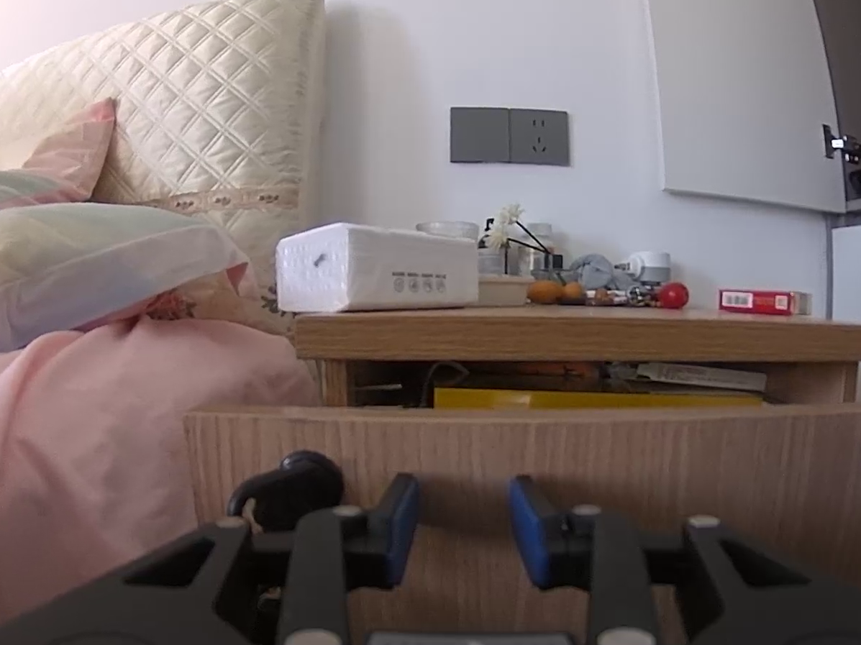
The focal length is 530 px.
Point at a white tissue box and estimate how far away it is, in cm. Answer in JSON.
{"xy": [377, 267], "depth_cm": 34.1}
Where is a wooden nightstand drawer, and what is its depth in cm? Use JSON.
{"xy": [621, 454], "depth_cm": 15.7}
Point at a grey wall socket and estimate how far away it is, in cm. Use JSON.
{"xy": [500, 135], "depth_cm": 70.5}
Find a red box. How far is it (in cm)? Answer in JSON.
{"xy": [762, 300], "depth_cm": 44.2}
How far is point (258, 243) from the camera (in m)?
0.581
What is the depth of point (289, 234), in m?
0.600
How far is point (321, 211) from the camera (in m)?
0.710
